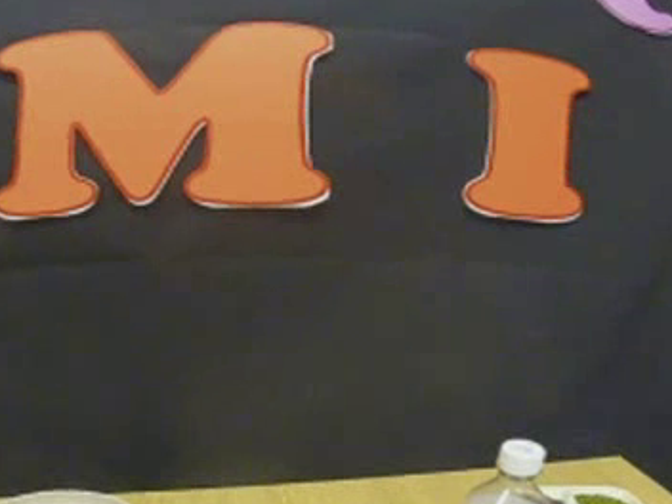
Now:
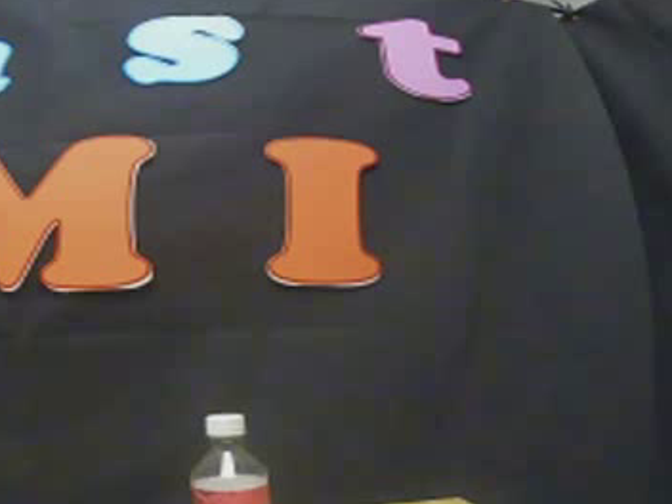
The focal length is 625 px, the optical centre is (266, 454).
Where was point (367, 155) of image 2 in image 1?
[579, 79]
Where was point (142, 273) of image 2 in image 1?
[317, 190]
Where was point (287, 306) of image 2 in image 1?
[480, 239]
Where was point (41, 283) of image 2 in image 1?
[184, 196]
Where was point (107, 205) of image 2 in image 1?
[273, 104]
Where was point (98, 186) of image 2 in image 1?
[259, 81]
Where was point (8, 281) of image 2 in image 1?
[140, 192]
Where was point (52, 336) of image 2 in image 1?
[197, 261]
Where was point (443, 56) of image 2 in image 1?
out of view
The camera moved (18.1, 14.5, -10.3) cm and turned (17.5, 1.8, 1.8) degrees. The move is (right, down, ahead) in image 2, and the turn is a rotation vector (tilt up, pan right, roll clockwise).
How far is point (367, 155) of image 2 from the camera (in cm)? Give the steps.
Same point in image 1: (579, 79)
Lens distortion: too large to triangulate
Depth ≈ 75.5 cm
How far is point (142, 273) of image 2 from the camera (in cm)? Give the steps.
Same point in image 1: (317, 190)
Lens distortion: too large to triangulate
Depth ≈ 74.2 cm
